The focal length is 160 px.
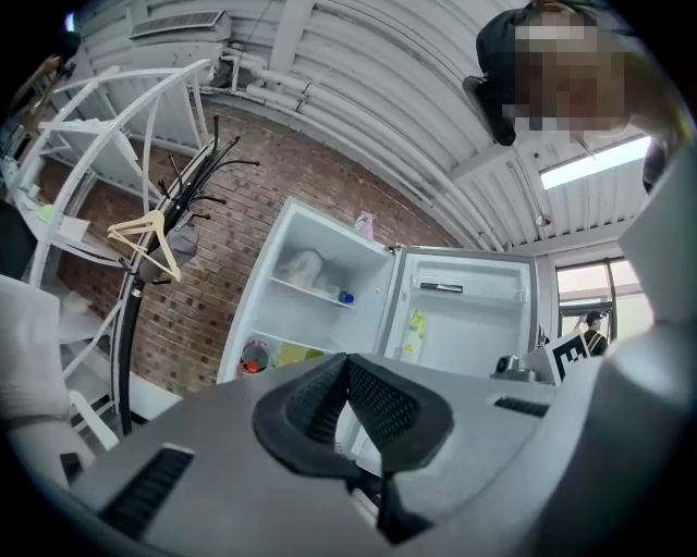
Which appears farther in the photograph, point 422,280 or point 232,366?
point 422,280

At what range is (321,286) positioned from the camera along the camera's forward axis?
0.76 m

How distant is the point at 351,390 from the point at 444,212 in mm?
2118

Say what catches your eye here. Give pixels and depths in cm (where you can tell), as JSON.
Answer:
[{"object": "coat stand", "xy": [147, 239]}, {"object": "white fridge", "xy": [326, 288], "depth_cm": 76.0}]

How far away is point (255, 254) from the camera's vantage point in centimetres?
94.3

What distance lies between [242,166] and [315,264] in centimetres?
97.7

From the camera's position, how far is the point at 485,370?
0.35 metres

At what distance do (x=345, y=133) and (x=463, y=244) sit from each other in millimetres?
2073

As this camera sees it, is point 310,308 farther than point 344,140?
No

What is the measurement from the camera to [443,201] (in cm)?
154.4

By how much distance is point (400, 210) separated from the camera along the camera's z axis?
1577 mm

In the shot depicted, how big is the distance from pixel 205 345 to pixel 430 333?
1.14m

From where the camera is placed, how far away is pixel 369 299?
2.297 feet

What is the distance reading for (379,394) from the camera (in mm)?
74

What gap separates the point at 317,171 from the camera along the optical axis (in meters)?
1.21

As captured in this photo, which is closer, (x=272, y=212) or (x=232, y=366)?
(x=232, y=366)

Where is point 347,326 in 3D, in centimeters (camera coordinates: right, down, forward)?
(-0.4, 24.3, 76.9)

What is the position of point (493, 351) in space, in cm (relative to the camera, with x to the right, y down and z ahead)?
(40.9, 21.4, 35.2)
